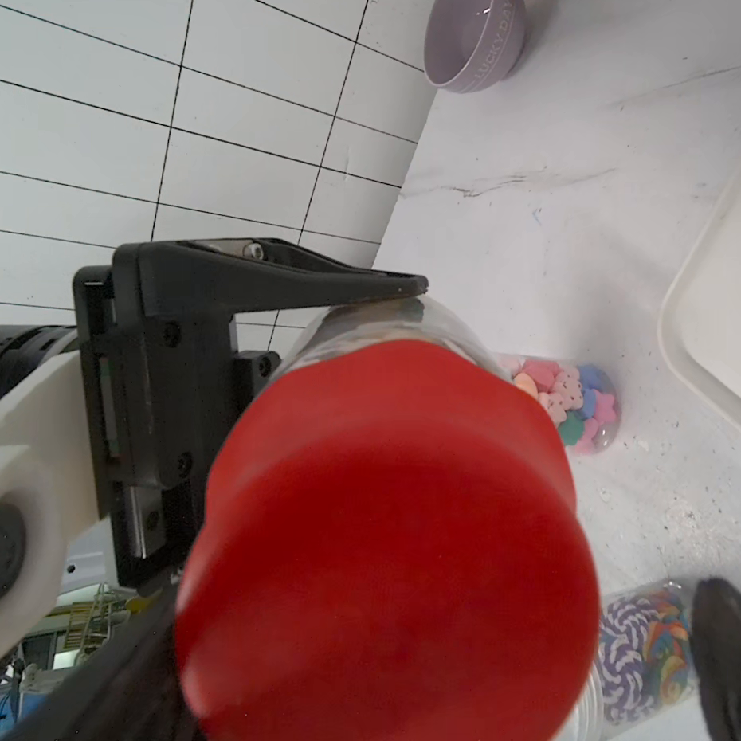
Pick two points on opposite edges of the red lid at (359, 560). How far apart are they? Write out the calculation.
Actual size: about 5.6 cm
Endpoints: (189, 560), (591, 560)
Size in the image = 591 - 189 = 402 px
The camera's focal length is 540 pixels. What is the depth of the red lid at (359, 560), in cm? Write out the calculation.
Distance from the camera = focal length * actual size / size in the image = 540 * 5.6 / 402 = 7.5 cm
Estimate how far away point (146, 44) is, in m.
0.525
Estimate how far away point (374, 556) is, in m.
0.072
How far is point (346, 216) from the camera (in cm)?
71.2
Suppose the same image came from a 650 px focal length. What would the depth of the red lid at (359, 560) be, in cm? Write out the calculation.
Distance from the camera = focal length * actual size / size in the image = 650 * 5.6 / 402 = 9.1 cm
